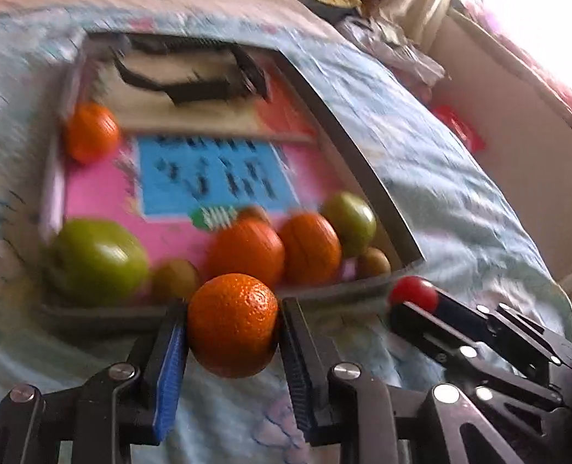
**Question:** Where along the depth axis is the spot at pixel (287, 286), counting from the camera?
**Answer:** approximately 0.187 metres

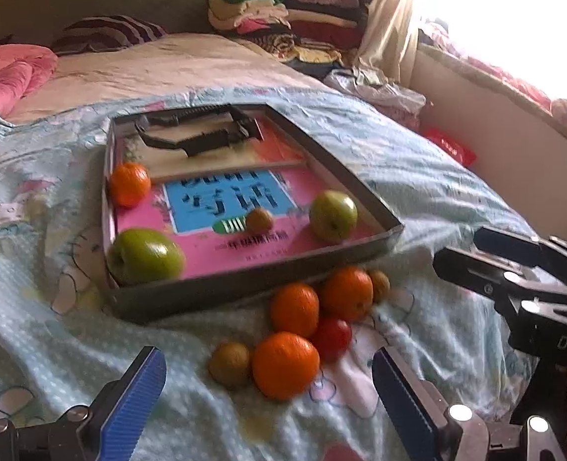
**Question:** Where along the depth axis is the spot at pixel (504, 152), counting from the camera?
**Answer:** approximately 1.284 metres

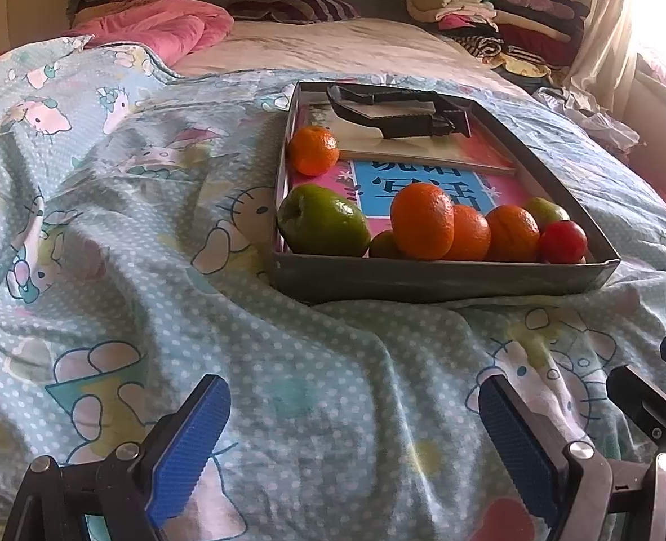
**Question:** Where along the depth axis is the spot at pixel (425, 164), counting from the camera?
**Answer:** approximately 0.292 metres

